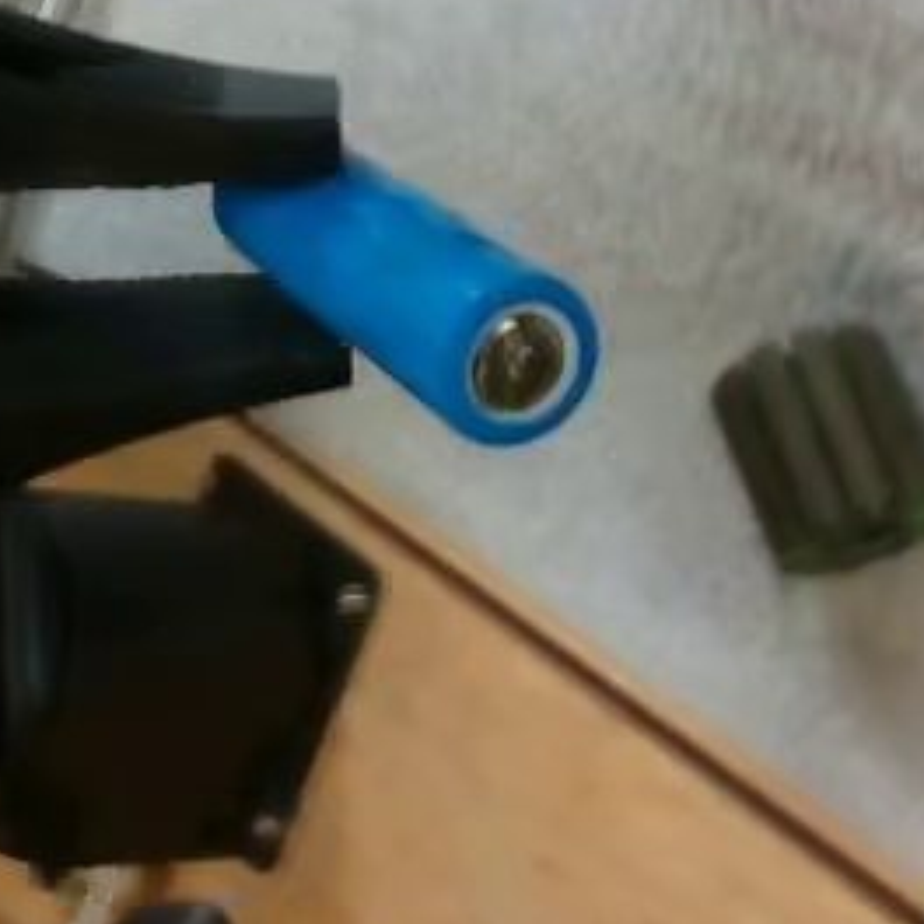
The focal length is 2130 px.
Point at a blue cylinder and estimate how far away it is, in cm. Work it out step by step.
Pixel: (484, 334)
Edges: (358, 347), (458, 221)
Size in pixels = sqrt((458 - 358)^2 + (347 - 221)^2) = 161 px
Actual size ≈ 1.7 cm
Depth = focal length * actual size / size in pixels = 2130 * 1.7 / 161 = 22.5 cm
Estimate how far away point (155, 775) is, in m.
0.549
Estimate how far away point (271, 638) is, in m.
0.561
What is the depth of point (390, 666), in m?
0.561
